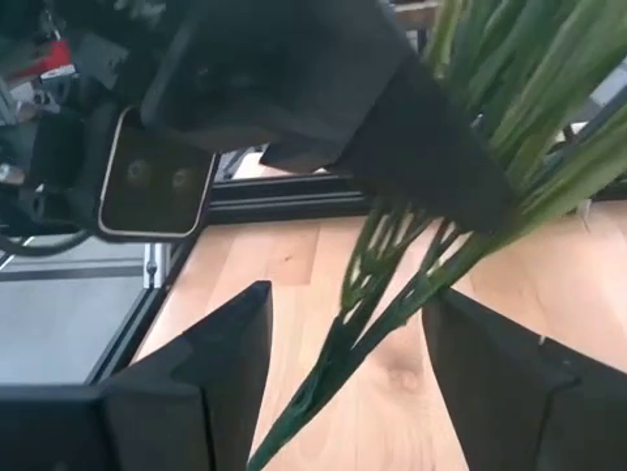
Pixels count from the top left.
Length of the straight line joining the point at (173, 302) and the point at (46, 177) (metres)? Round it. 0.29
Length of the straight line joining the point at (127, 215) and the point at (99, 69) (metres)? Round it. 0.04
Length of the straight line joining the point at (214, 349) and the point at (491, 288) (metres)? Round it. 0.33
